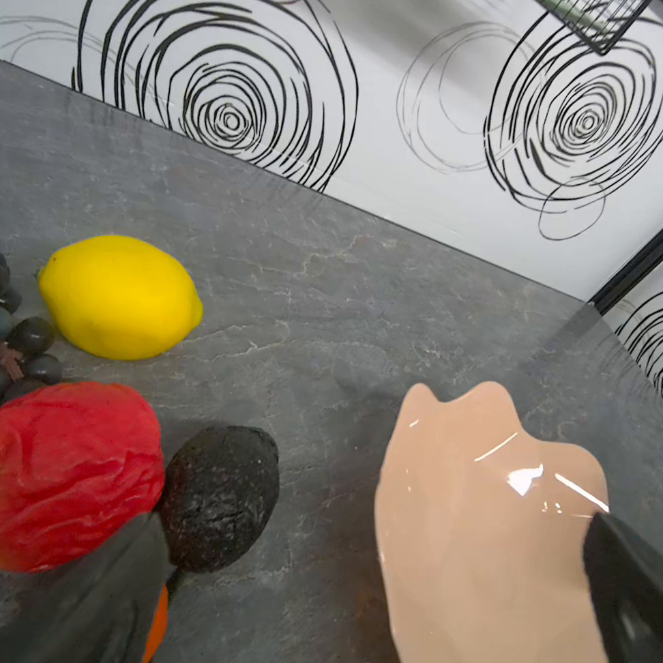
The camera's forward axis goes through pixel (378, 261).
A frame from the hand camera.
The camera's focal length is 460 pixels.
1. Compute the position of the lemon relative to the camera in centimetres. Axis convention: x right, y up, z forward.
(-14.6, -1.0, 25.9)
